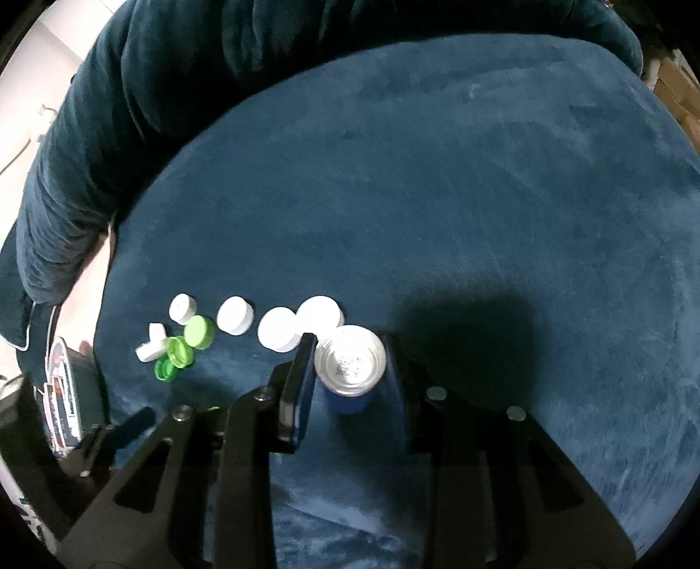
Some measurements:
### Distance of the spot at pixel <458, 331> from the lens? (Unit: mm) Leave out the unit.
165

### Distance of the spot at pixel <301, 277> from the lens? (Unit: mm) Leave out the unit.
214

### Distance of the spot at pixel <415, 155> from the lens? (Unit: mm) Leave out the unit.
213

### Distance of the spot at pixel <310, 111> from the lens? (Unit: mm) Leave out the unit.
279

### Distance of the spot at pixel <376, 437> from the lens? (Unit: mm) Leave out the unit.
159

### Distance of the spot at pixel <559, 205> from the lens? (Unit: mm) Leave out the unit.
159

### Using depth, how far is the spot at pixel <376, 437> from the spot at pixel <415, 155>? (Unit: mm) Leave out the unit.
226

